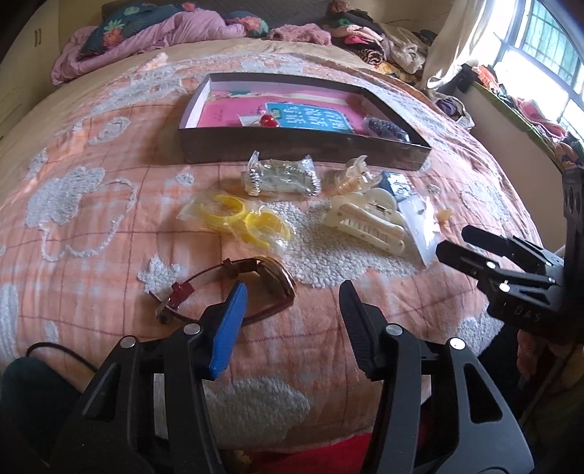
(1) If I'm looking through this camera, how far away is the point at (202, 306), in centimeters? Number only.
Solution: 13.4
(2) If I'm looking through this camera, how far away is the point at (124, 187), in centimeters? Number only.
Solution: 17.0
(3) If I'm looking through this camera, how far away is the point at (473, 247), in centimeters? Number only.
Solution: 19.6
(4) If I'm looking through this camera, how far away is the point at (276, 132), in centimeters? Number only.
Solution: 19.6
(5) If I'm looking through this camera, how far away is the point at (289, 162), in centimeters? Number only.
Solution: 19.1
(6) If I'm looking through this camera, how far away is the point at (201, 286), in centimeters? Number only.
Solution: 14.1
